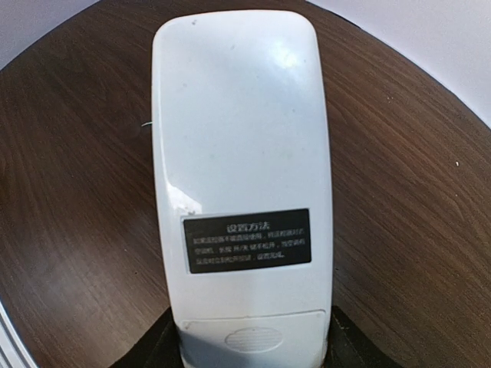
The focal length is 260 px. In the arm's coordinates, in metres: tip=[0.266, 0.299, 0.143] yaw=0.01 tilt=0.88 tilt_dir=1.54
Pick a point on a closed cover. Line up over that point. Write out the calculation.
Closed cover: pixel (251, 333)
Spot straight below the gripper: (253, 321)
Error right in the picture: about -0.002 m
Error up in the picture: about -0.003 m
Picture right, in the arm's axes = (cos(yaw), sin(yaw)) = (cos(0.01), sin(0.01)) = (1.000, 0.010)
Picture up, in the arm's axes = (-sin(yaw), cos(yaw)) = (-0.010, 1.000)
Move = error right * picture right + error up * picture up = -0.002 * (1.000, 0.010) + (-0.003) * (-0.010, 1.000) = (-0.002, -0.003) m
Goal = tip + move = (0.266, 0.299) + (-0.002, -0.003) = (0.264, 0.296) m
Length of the move = sqrt((-0.002)^2 + (-0.003)^2) = 0.004 m
Already lined up (within 0.02 m)? 0.004 < 0.02, so yes
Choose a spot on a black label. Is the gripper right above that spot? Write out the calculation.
Black label: pixel (246, 240)
Spot straight below the gripper: (253, 321)
Error right in the picture: about -0.003 m
Error up in the picture: about 0.025 m
Picture right, in the arm's axes = (cos(yaw), sin(yaw)) = (cos(0.01), sin(0.01)) = (1.000, 0.010)
Picture up, in the arm's axes = (-sin(yaw), cos(yaw)) = (-0.010, 1.000)
Move = error right * picture right + error up * picture up = -0.003 * (1.000, 0.010) + 0.025 * (-0.010, 1.000) = (-0.003, 0.025) m
Goal = tip + move = (0.266, 0.299) + (-0.003, 0.025) = (0.263, 0.324) m
Length of the move = sqrt((-0.003)^2 + 0.025^2) = 0.025 m
Lined up (within 0.02 m)? 0.025 >= 0.02, so no
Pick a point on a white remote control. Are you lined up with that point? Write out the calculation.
White remote control: pixel (242, 177)
Spot straight below the gripper: (253, 321)
Error right in the picture: about -0.005 m
Error up in the picture: about 0.041 m
Picture right, in the arm's axes = (cos(yaw), sin(yaw)) = (cos(0.01), sin(0.01)) = (1.000, 0.010)
Picture up, in the arm's axes = (-sin(yaw), cos(yaw)) = (-0.010, 1.000)
Move = error right * picture right + error up * picture up = -0.005 * (1.000, 0.010) + 0.041 * (-0.010, 1.000) = (-0.005, 0.041) m
Goal = tip + move = (0.266, 0.299) + (-0.005, 0.041) = (0.261, 0.340) m
Length of the move = sqrt((-0.005)^2 + 0.041^2) = 0.041 m
Lined up (within 0.02 m)? 0.041 >= 0.02, so no
